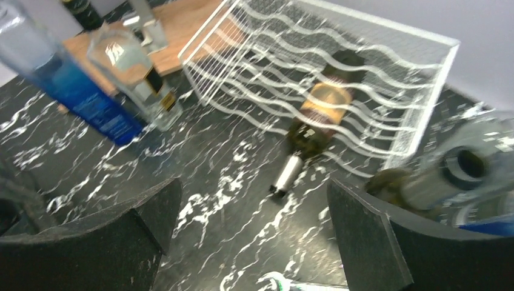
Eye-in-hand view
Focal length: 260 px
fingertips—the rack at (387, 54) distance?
408 mm in a straight line.

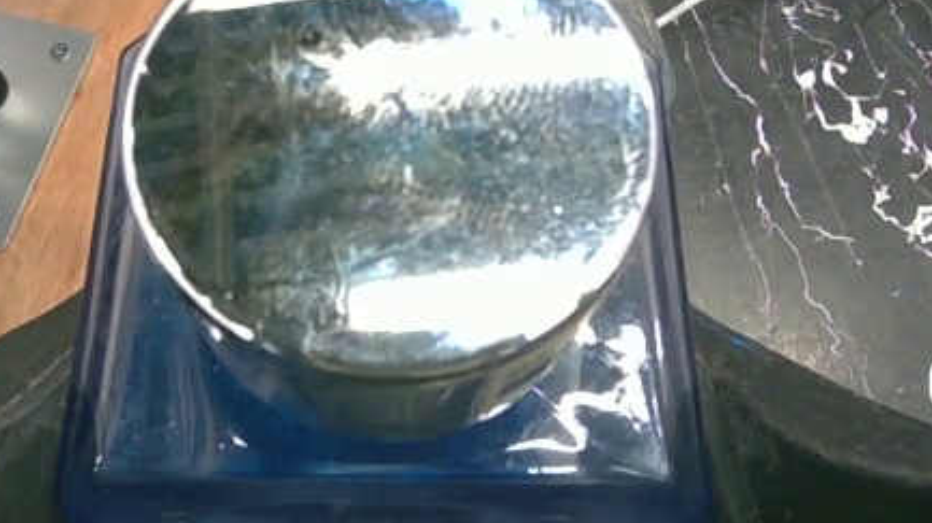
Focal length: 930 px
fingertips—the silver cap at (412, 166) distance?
81 mm in a straight line.

